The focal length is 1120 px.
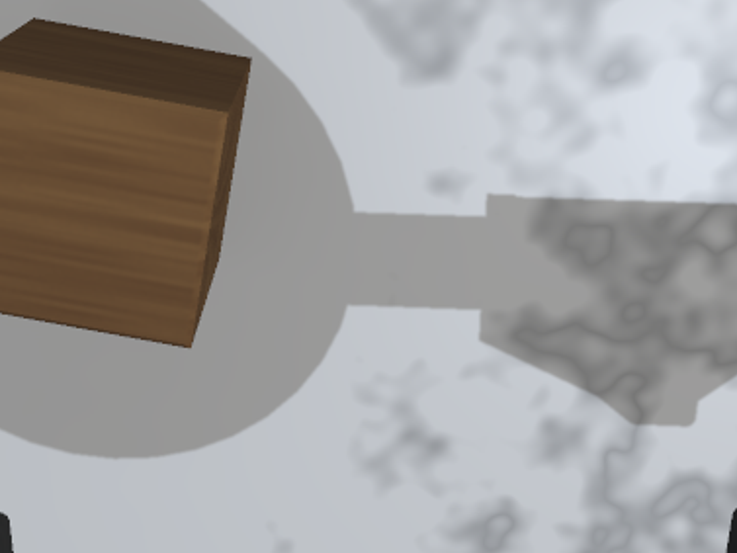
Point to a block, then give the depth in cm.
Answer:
(94,180), 11.7 cm

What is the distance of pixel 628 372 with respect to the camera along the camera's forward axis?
0.16 meters

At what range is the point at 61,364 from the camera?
157mm

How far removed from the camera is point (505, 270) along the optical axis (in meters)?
0.15

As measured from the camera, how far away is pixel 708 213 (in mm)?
148

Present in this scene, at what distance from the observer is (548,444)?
16.2cm
